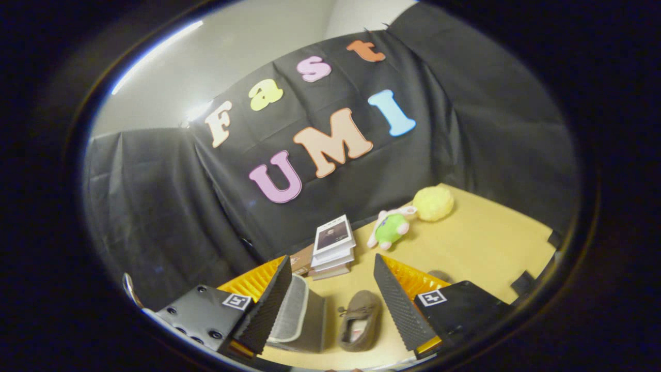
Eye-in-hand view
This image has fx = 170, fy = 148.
Relative to the camera, is pixel (314, 236) nearer than the fuzzy yellow ball at pixel (434, 202)? True or false? false
What's the depth to pixel (378, 248)? In mm, please. Number only. 628
From the camera, how far is the plush toy at pixel (391, 227)? In mm, please. Number only. 558
